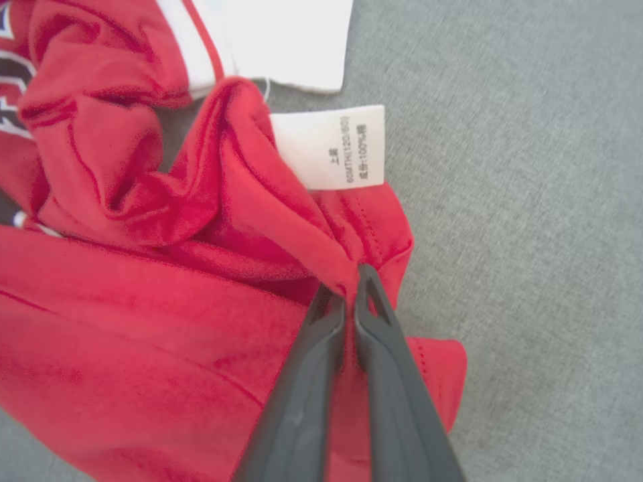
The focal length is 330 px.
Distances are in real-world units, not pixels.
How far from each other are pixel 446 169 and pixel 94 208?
0.450 ft

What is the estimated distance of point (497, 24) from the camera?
162 mm

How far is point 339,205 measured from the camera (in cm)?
12.9

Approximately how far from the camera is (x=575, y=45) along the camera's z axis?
6.32 inches

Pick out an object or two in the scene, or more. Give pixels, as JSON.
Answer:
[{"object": "white care label", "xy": [333, 147]}]

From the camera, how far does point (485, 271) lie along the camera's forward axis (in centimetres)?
13.6

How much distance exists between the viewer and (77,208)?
12.0cm

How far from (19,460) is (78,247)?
0.101 metres

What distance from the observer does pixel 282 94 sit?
0.498 feet

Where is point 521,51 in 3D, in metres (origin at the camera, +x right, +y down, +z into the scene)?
(0.101, -0.097, 0.158)

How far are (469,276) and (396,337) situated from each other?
0.256ft

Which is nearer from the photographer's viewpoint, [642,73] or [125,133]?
[125,133]

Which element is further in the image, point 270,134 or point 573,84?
point 573,84

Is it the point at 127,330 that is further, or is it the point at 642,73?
the point at 642,73

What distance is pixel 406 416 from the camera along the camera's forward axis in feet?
0.182

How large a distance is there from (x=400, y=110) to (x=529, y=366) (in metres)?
0.129

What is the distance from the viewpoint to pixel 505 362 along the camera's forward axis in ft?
0.425

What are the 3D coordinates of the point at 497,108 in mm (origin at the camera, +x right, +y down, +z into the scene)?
(84, -64, 151)
